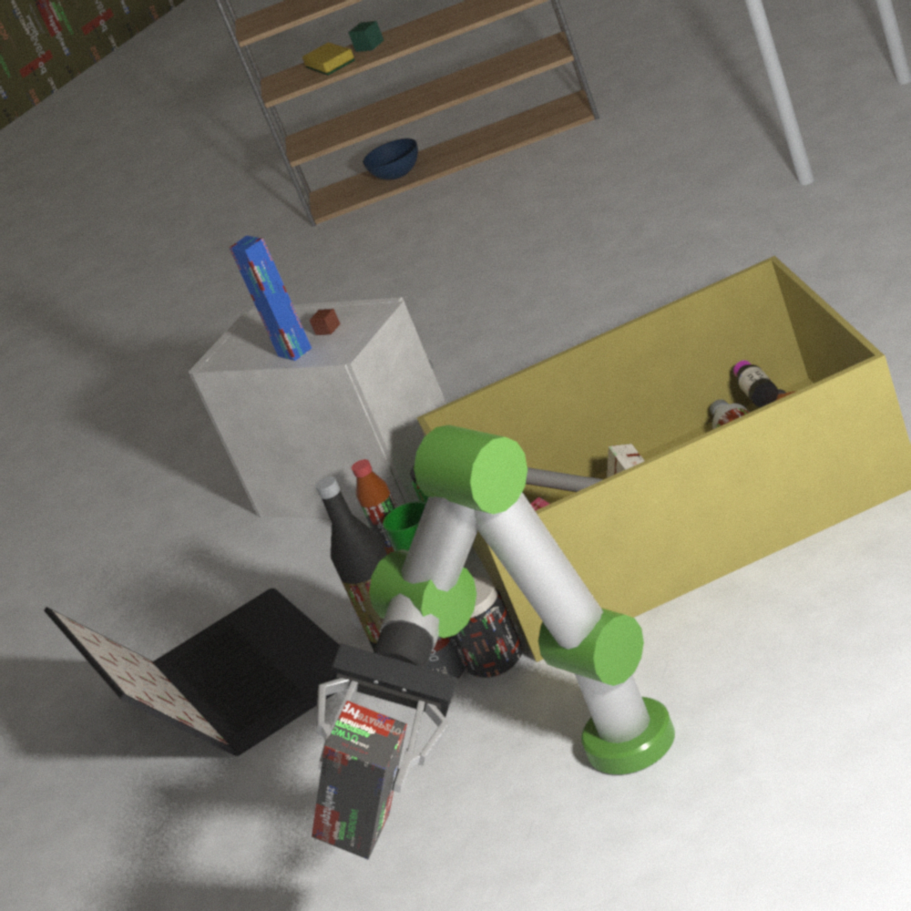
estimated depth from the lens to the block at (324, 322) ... 11.2 feet
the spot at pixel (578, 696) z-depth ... 9.6 feet
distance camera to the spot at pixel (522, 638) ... 10.1 feet
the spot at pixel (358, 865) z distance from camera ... 9.2 feet
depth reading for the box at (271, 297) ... 11.0 feet
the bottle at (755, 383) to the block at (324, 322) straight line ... 2.3 feet
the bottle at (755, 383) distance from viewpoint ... 10.6 feet
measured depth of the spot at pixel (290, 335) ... 11.1 feet
